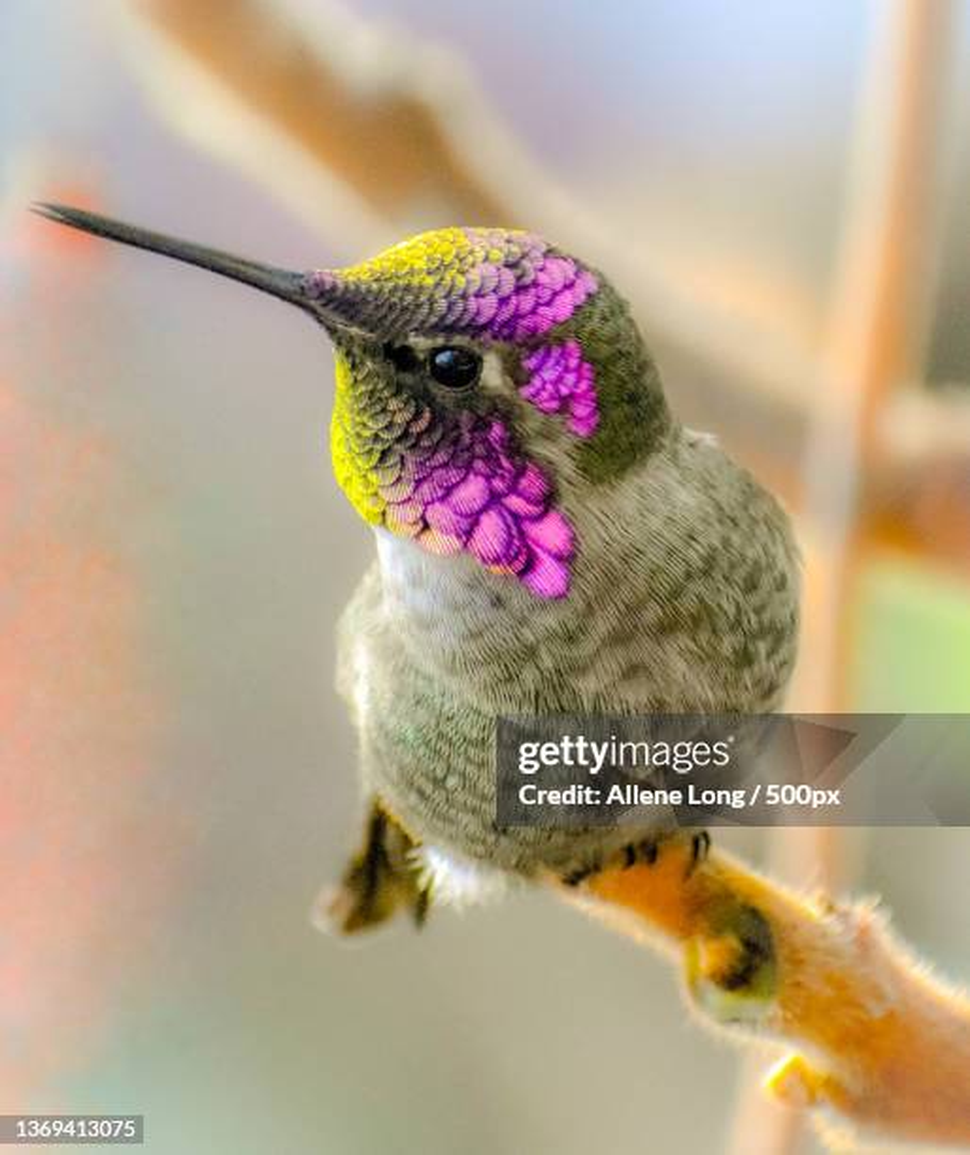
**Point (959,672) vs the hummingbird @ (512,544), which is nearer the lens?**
the hummingbird @ (512,544)

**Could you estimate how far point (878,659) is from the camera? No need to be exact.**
roughly 0.16 m

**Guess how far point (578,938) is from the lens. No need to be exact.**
roughly 0.16 m

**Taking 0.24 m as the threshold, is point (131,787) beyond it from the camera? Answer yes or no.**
no

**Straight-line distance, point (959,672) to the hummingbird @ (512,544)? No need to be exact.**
roughly 0.06 m

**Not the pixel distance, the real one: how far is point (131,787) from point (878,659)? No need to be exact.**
roughly 0.07 m

